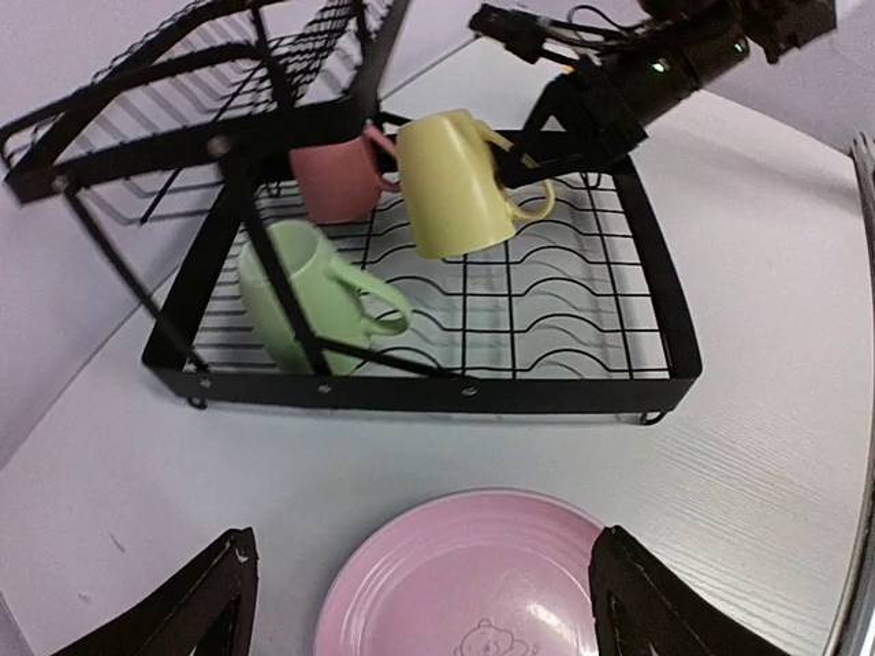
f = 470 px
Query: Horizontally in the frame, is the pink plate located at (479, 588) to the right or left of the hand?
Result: right
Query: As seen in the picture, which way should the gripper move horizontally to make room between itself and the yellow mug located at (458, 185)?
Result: left
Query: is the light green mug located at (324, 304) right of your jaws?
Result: nope
